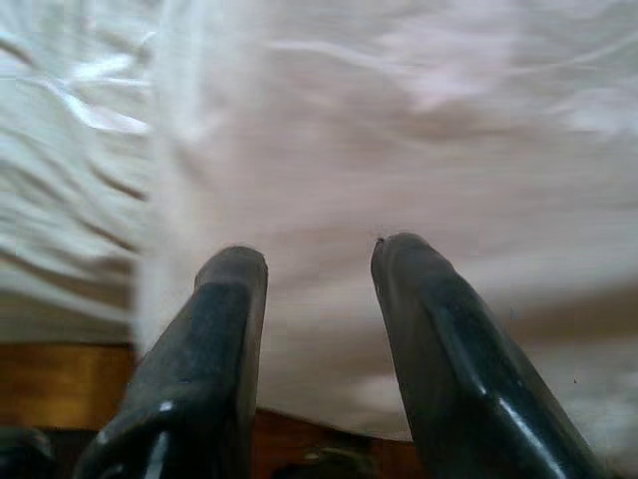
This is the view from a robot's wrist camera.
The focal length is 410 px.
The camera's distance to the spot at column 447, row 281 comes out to 7.1 centimetres.
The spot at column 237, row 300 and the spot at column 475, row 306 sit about 3.9 centimetres from each other.
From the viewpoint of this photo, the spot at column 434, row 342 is 6.4 centimetres away.
